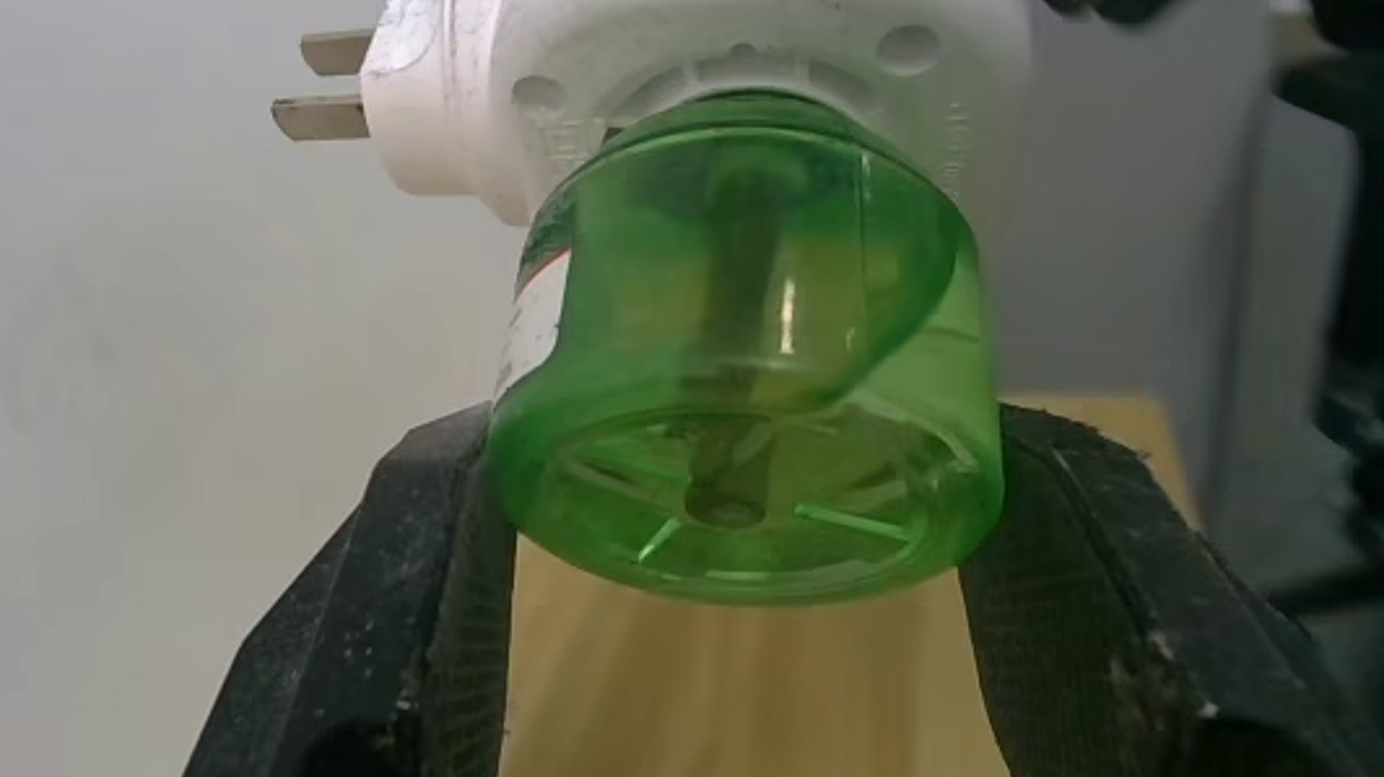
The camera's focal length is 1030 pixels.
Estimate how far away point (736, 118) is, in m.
0.08
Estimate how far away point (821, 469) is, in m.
0.07
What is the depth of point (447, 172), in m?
0.11
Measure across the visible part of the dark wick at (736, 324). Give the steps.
Actual span ≈ 2.7 cm
Edge pixels: (724, 526), (746, 170)
Span in the image = √((746 - 724)² + (526 - 170)²) = 357 px
